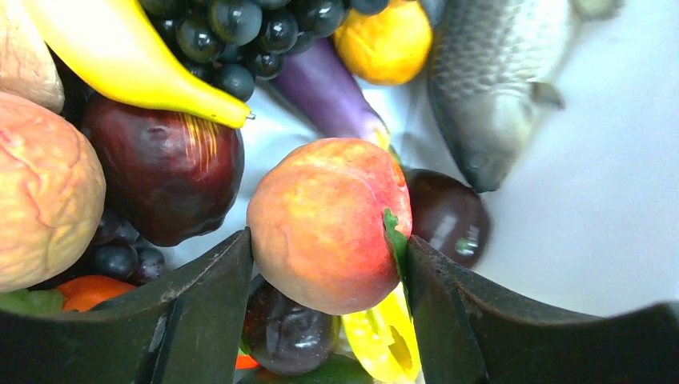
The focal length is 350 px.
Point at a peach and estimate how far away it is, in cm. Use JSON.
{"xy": [323, 196], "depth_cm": 12.2}
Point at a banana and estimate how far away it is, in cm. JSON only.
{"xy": [98, 32], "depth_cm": 11.2}
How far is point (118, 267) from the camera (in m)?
0.169
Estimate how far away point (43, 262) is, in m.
0.108
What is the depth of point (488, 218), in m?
0.176
